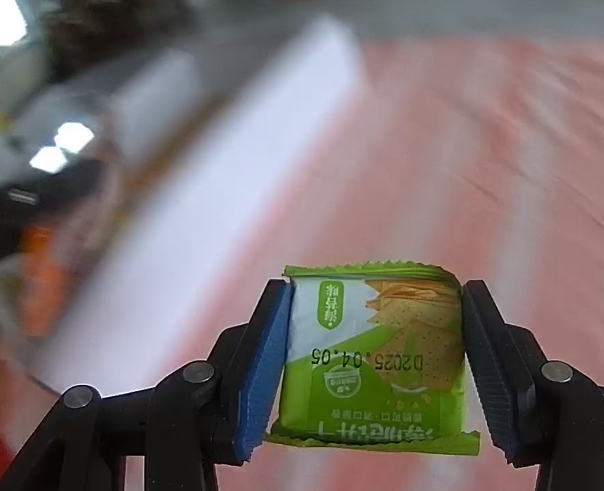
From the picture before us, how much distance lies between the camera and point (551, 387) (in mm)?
70

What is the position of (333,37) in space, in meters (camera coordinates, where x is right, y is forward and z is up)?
(0.031, 0.446, 0.240)

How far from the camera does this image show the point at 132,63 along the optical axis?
318.4 cm

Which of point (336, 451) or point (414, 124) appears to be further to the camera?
point (414, 124)

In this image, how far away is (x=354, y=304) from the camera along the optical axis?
11.4cm

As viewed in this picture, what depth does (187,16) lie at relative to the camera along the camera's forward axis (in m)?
3.579

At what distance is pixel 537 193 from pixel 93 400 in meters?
0.321

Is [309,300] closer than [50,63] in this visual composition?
Yes

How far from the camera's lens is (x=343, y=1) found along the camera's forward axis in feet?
7.395

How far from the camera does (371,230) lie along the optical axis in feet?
1.118

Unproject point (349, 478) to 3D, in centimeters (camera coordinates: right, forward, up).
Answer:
(2.2, 22.5, -14.1)

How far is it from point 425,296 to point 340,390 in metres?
0.034

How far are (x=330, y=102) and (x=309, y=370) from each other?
0.414 m

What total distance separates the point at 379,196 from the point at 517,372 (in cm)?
29.4

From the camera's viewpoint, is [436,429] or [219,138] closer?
[436,429]

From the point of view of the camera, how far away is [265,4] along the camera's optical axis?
2841 millimetres

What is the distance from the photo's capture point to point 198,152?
1.083 ft

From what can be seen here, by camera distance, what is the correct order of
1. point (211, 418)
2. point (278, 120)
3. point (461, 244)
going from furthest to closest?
point (278, 120), point (461, 244), point (211, 418)

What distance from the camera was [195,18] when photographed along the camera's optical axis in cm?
337.7

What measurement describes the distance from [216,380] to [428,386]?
0.052m

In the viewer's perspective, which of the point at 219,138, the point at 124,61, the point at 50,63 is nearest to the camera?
the point at 219,138

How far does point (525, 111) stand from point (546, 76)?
0.231ft

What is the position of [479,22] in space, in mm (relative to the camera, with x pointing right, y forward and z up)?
(757, 1526, 965)
